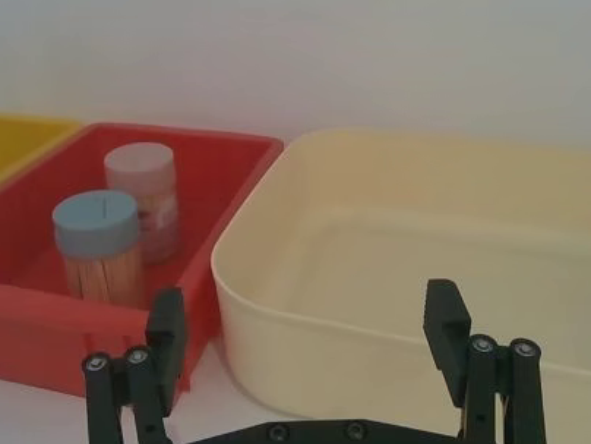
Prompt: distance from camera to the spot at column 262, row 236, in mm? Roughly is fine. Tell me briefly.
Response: Looks like 383 millimetres.

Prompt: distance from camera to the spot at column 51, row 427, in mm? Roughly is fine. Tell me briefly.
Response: Looks like 307 millimetres.

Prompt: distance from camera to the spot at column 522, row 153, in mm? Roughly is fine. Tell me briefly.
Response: Looks like 424 millimetres.

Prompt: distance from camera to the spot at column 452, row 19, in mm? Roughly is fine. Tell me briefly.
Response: Looks like 442 millimetres.

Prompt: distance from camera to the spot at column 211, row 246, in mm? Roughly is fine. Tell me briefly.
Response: Looks like 323 millimetres.

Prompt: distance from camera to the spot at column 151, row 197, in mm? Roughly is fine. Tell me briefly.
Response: Looks like 395 millimetres.

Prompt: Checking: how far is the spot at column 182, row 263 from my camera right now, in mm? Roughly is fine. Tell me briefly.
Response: About 424 millimetres.

